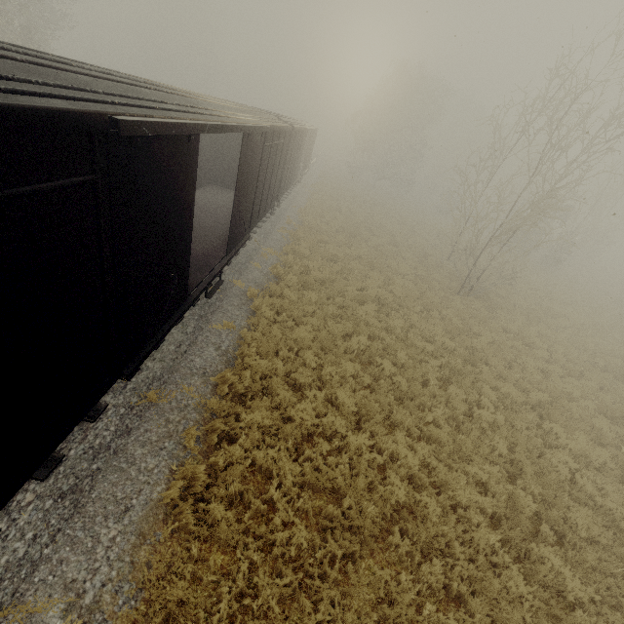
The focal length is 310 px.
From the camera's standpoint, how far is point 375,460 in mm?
6742

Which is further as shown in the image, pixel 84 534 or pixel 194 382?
pixel 194 382

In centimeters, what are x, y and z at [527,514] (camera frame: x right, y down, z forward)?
(438, 411, 633)

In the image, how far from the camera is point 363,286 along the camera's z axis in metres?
14.3

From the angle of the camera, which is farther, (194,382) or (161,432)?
(194,382)

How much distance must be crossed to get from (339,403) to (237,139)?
1322cm

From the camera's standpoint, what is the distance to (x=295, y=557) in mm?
5129

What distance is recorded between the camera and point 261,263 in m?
12.9

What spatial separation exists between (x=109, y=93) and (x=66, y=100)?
1052 mm

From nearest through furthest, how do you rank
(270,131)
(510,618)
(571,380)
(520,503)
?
(510,618)
(520,503)
(270,131)
(571,380)

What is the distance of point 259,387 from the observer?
24.1 feet

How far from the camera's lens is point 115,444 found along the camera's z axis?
17.3 feet

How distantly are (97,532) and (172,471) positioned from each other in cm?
121

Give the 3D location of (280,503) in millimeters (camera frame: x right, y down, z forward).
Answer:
(-563, 3404, 5543)

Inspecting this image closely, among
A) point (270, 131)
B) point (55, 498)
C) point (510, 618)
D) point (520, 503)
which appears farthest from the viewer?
point (270, 131)

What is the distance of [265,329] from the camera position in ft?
30.6

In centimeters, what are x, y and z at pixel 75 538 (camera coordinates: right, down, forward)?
(-316, 303, 417)

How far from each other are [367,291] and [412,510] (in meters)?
9.32

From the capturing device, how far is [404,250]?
851 inches

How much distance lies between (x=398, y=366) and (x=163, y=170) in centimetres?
832

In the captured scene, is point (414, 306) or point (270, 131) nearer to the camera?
point (270, 131)

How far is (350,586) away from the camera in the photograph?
16.4 ft
